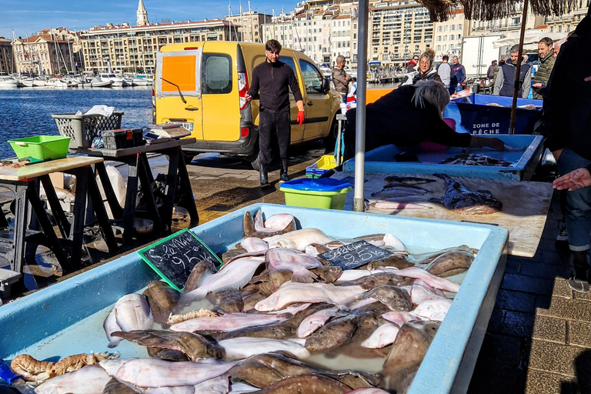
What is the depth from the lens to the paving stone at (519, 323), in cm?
327.1
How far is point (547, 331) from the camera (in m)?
3.176
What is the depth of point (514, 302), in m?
3.623
